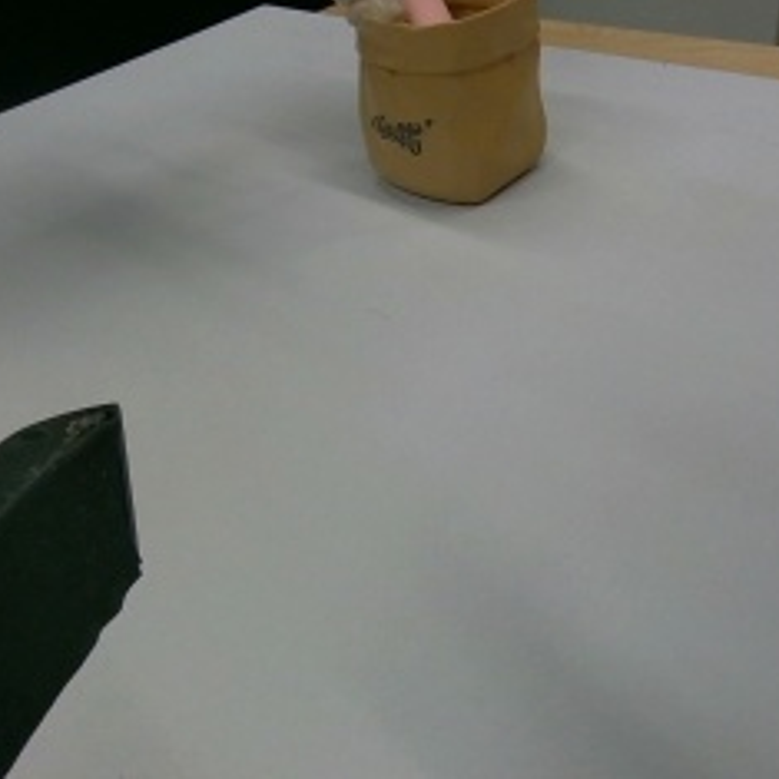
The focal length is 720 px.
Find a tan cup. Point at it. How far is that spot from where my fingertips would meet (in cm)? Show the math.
Where the fingertips would meet: at (473, 422), depth ≈ 11.2 cm
Tan cup: at (449, 74), depth ≈ 27.8 cm
Forward = object depth - fingertip depth = 27.8 - 11.2 = 16.6 cm
Right of the fingertips ≈ 0.4 cm
Down from the fingertips ≈ -12.5 cm
Total distance = √(forward² + right² + down²) = √(16.6² + 0.4² + (-12.5)²) = 20.8 cm
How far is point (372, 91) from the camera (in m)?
0.304
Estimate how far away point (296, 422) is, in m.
0.231
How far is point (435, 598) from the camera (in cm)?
17.5
